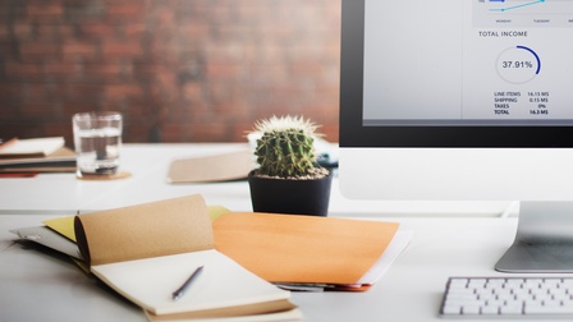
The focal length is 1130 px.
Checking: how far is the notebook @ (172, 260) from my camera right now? 113.3 cm
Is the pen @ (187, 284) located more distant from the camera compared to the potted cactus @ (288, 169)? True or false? false
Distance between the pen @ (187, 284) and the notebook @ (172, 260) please 9.0 cm
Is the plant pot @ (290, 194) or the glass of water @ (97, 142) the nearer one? the plant pot
